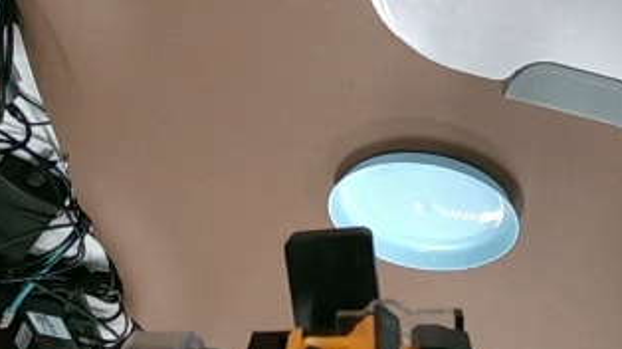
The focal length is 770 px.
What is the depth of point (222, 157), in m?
0.756
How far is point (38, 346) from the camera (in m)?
1.174
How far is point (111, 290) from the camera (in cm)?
102.3
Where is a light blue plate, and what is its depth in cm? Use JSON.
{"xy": [434, 213], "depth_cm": 74.5}
